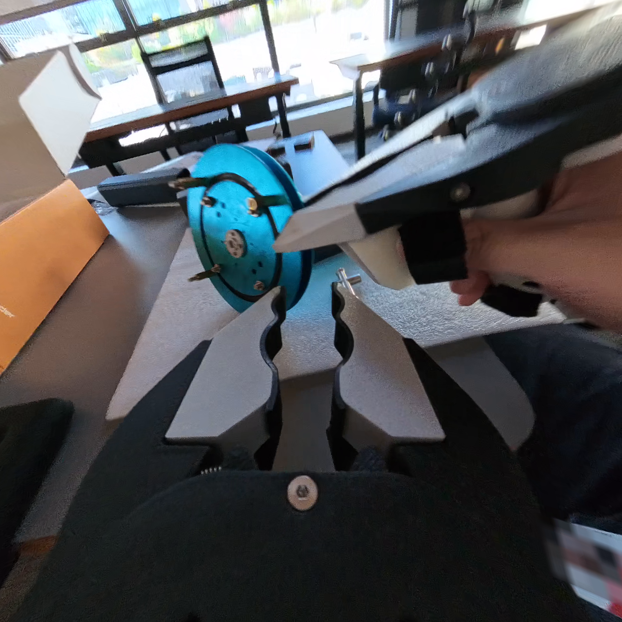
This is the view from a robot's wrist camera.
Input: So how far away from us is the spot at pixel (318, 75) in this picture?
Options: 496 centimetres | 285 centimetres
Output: 285 centimetres
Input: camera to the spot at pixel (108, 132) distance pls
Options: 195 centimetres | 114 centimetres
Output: 114 centimetres
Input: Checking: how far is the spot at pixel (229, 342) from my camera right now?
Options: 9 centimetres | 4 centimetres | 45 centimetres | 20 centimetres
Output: 9 centimetres
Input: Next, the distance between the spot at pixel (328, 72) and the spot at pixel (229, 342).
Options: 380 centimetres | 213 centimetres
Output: 380 centimetres
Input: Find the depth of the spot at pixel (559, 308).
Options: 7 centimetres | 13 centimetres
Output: 13 centimetres
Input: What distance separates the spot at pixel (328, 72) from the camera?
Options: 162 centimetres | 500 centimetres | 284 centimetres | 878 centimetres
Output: 284 centimetres
